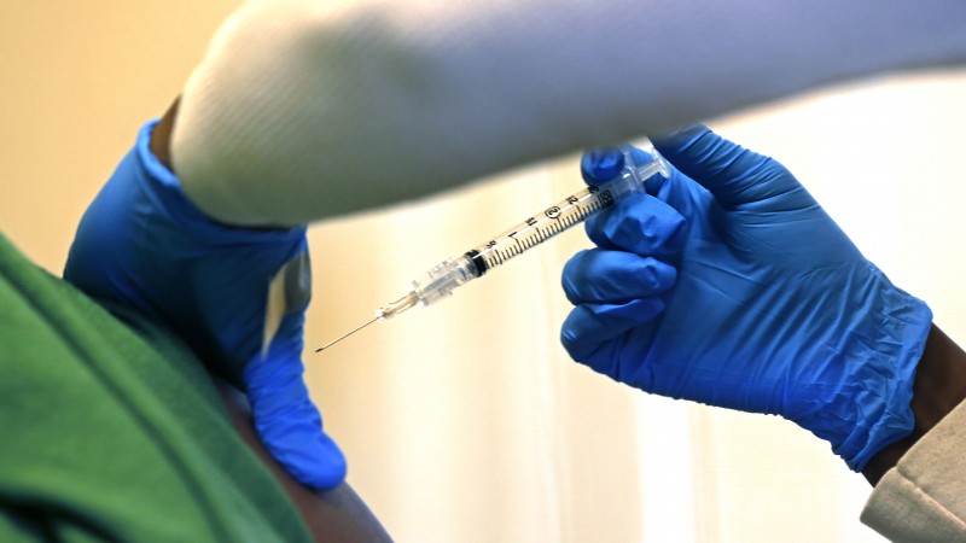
Please estimate the real-world length of the syringe needle at 347,334, taking its longest visible dimension. I need it in millimeters. Number only. 24
Depth reading at the syringe needle at 347,334, in millimeters? Number only. 336
